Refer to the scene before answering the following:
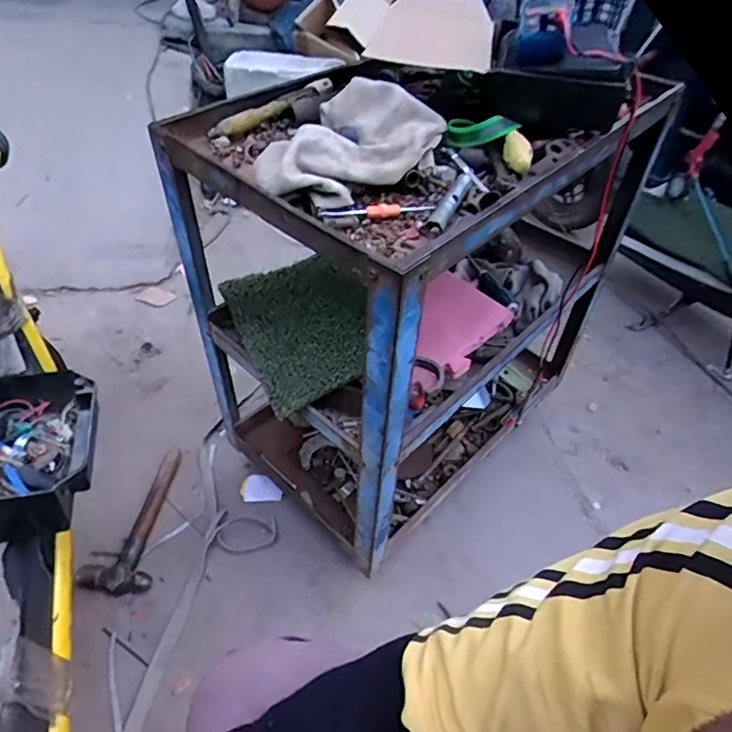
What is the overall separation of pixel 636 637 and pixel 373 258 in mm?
334

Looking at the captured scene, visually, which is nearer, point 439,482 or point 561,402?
point 439,482

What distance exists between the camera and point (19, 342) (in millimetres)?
789

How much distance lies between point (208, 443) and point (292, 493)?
25.1 cm

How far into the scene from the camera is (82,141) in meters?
1.801

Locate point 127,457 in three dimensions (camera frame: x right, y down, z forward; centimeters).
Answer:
(-50.2, 19.3, 113.8)

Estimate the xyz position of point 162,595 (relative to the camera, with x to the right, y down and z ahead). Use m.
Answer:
(-0.347, 0.392, 0.924)

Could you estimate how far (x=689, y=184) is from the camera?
159.3 cm

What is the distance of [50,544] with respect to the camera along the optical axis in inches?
26.66

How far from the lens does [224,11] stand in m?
1.954

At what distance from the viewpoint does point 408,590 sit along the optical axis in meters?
0.980

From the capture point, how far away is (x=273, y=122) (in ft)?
2.320

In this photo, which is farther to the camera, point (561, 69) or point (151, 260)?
point (151, 260)

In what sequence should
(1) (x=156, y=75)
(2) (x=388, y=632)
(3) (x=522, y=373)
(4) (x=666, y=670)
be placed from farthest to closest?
(1) (x=156, y=75), (3) (x=522, y=373), (2) (x=388, y=632), (4) (x=666, y=670)

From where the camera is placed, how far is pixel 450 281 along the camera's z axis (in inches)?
34.50

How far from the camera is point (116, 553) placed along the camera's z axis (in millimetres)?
992

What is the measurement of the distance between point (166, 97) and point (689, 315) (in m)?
1.746

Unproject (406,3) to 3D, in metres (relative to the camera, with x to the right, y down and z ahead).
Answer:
(0.062, -0.556, 0.828)

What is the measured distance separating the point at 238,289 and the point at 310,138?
362 millimetres

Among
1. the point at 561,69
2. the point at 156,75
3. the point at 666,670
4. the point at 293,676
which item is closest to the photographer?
the point at 666,670

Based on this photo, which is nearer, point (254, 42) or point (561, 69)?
point (561, 69)

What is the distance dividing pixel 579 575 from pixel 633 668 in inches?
1.97

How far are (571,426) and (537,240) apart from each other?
47.3cm
